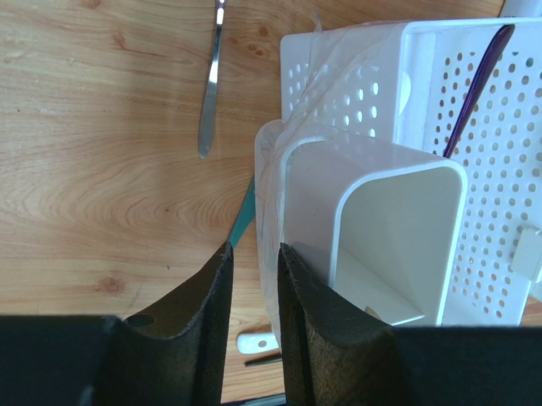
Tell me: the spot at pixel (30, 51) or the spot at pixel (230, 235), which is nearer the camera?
It's the spot at pixel (30, 51).
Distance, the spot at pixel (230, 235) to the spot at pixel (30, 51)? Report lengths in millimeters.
I'd say 150 millimetres.
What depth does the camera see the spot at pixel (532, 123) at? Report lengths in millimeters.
I'd estimate 230 millimetres.
